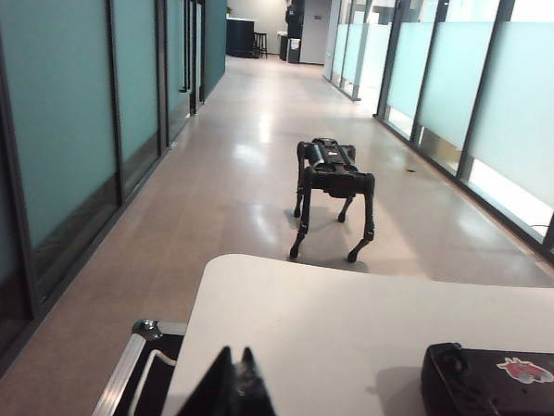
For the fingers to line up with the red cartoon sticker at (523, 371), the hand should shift 9.8 inches to the right.
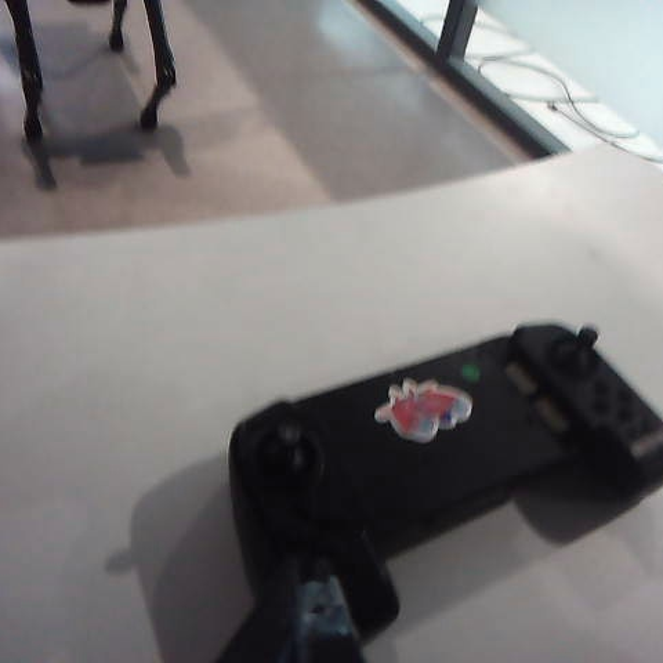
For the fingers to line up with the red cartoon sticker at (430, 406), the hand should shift 1.6 inches to the right.
